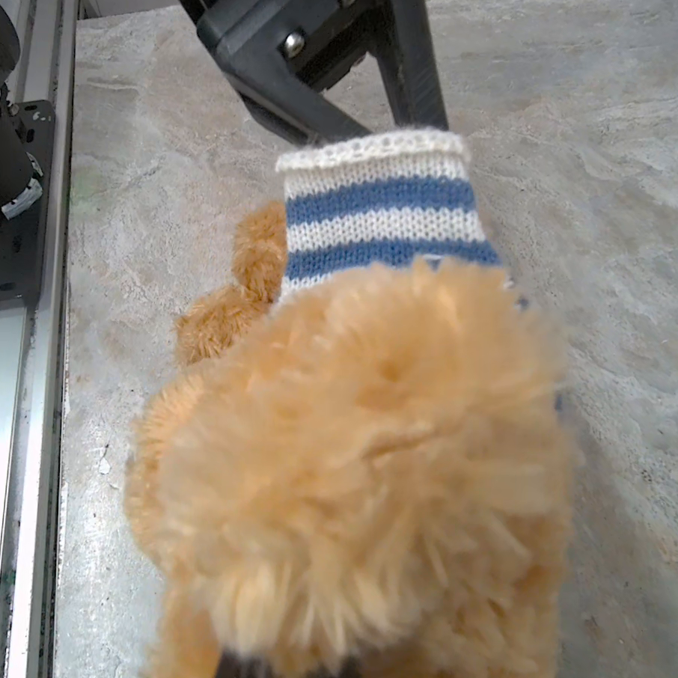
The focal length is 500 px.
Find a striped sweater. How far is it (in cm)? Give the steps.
Location: (382, 192)
Opposite edges: (286, 222), (473, 194)
Apparent size = √((473 − 286)² + (222 − 194)²) = 189 px
Actual size ≈ 5.4 cm
Distance from the camera = focal length × actual size ÷ apparent size = 500 × 5.4 ÷ 189 = 14.3 cm
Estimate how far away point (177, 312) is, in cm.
34.1
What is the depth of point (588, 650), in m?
0.24
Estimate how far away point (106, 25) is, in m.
0.52
